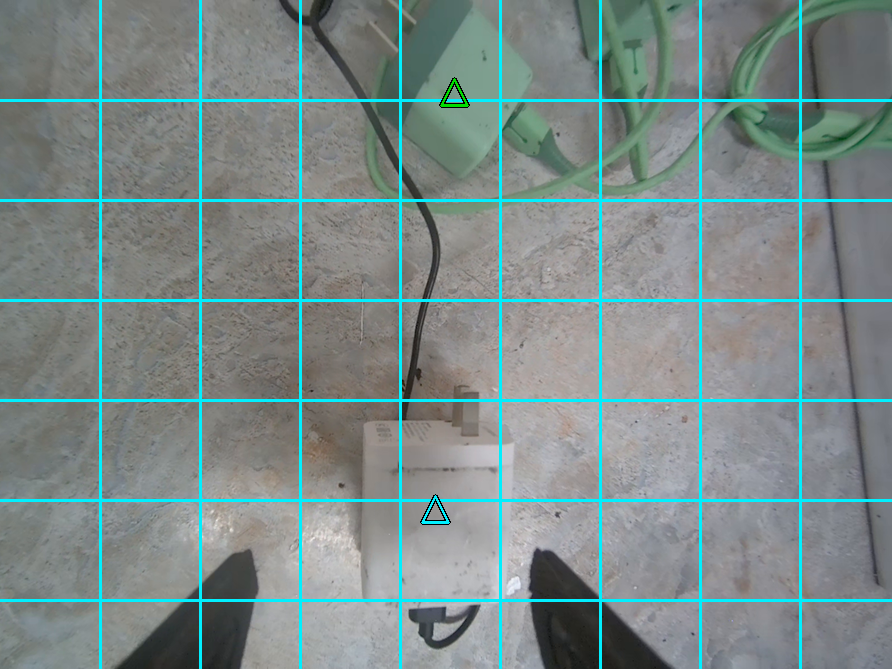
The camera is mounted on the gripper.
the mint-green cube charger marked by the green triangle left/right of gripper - right
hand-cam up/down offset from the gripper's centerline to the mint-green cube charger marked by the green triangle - up 11 centimetres
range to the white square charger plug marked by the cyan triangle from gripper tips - 4 centimetres
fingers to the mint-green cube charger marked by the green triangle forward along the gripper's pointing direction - 10 centimetres
